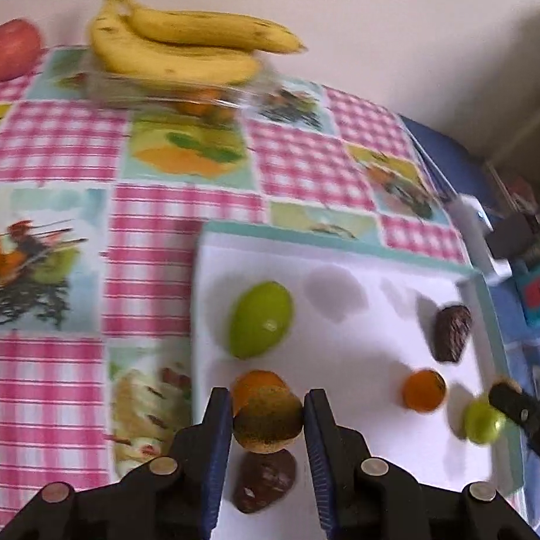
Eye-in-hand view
How far should the jaws open to grab the large green fruit at pixel (262, 315), in millimeters? Just the number. 37
Is the tray at pixel (363, 301) or is the large green fruit at pixel (262, 315) the farther one from the camera? tray
